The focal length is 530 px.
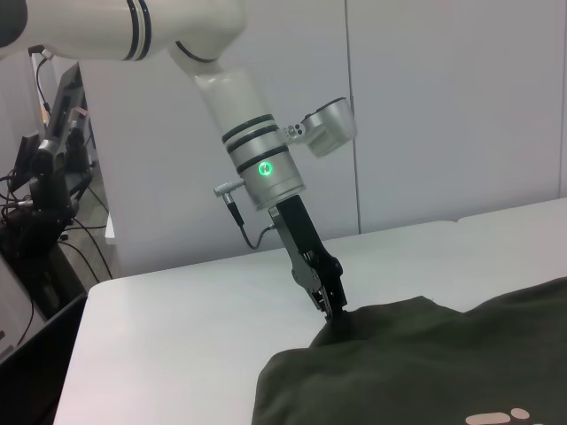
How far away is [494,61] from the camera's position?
2.940ft

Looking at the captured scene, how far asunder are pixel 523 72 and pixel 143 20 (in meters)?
0.691

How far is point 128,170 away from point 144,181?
2.9cm

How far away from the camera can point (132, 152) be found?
826 mm

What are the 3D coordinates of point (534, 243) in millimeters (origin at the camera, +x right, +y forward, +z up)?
(358, 789, -42)

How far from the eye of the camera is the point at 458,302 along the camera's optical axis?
642 millimetres

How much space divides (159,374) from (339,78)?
1.728 ft

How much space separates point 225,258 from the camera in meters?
0.901

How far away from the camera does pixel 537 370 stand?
19.18 inches

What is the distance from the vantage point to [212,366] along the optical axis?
565mm

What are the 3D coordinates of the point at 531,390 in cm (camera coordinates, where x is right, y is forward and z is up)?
(20.6, 46.0, -14.9)

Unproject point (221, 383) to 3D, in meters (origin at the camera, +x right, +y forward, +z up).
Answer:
(-0.067, 0.533, -0.167)

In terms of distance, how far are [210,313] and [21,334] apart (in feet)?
4.218

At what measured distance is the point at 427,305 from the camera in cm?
63.1

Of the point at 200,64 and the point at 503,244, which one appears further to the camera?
the point at 503,244

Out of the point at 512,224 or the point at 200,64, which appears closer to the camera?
the point at 200,64

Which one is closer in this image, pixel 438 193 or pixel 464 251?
pixel 464 251

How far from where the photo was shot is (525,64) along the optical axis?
0.908 m

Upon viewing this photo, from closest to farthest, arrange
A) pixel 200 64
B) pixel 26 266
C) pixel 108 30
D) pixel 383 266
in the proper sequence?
pixel 108 30
pixel 200 64
pixel 383 266
pixel 26 266

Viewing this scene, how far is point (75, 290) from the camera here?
71.23 inches

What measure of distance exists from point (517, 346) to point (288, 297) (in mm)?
285

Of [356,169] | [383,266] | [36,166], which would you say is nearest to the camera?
[383,266]

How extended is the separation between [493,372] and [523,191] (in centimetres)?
57.5
